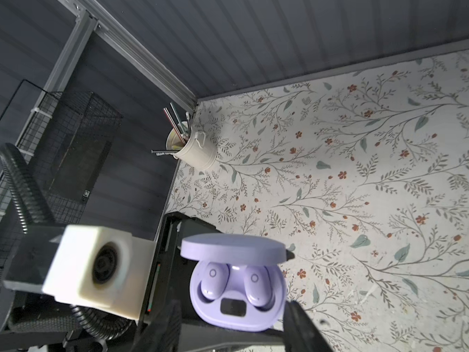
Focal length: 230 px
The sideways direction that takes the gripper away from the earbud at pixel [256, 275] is left.
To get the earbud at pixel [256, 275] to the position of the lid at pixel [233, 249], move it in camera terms 1.3 centimeters left, 1.7 centimeters up and 1.3 centimeters back.
